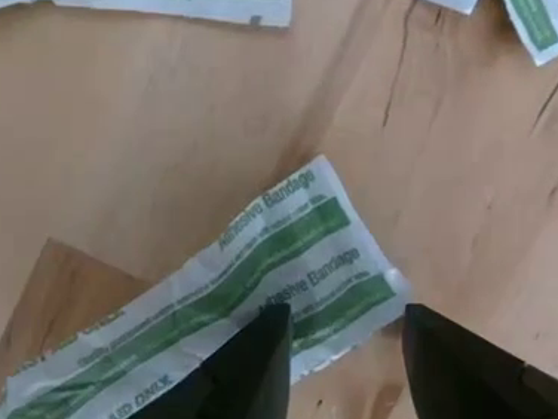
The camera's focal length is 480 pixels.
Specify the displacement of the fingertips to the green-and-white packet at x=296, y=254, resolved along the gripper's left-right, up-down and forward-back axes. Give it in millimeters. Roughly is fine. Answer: left: 12 / up: 17 / back: 1
